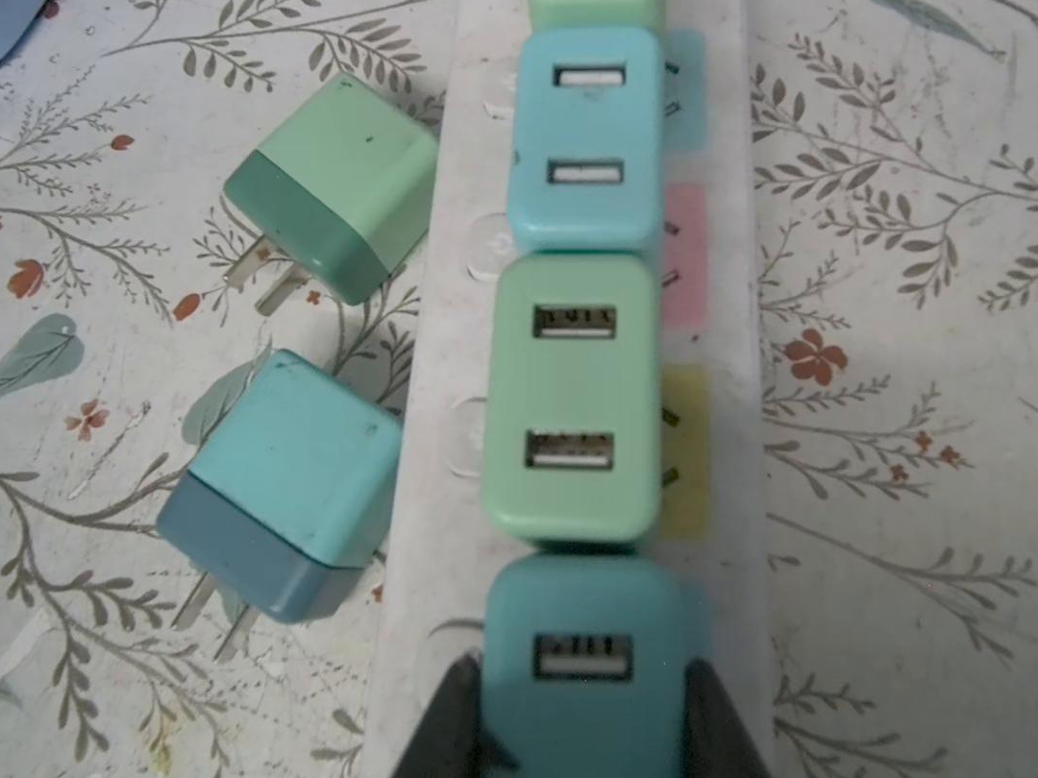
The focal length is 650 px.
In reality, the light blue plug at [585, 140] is 2.5 cm wide.
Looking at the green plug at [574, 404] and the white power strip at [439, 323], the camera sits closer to the green plug.
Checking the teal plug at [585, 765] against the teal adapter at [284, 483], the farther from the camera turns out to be the teal adapter.
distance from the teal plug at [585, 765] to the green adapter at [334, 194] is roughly 13.3 cm
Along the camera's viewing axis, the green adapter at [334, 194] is 16.3 cm out.
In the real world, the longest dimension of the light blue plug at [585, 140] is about 3.9 cm.
